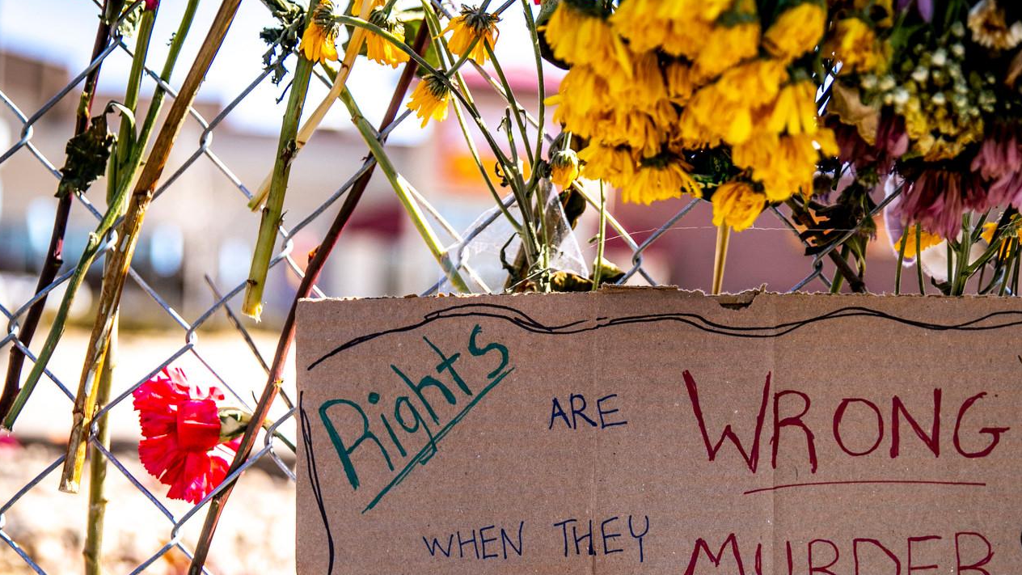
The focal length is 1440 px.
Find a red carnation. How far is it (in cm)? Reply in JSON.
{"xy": [185, 433], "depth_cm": 60.0}
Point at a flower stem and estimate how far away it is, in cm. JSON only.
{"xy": [292, 314], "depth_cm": 60.3}
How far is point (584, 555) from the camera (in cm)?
57.5
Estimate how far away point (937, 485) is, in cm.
57.7
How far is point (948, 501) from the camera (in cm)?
57.8
